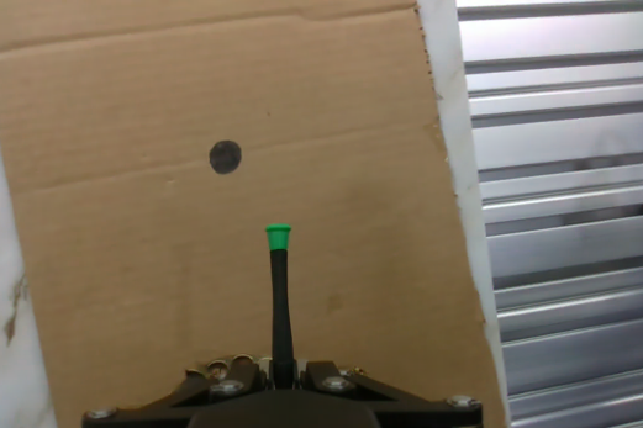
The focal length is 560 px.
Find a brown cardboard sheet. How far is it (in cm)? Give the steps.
Pixel: (131, 80)
Edges: (16, 221), (459, 221)
Size in pixels = 459 - 16 = 443 px
Physical size ≈ 29.5 cm
Depth = focal length * physical size / size in pixels = 560 * 29.5 / 443 = 37.3 cm
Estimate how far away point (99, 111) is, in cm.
35.5
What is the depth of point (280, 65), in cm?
37.7
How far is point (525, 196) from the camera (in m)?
0.419
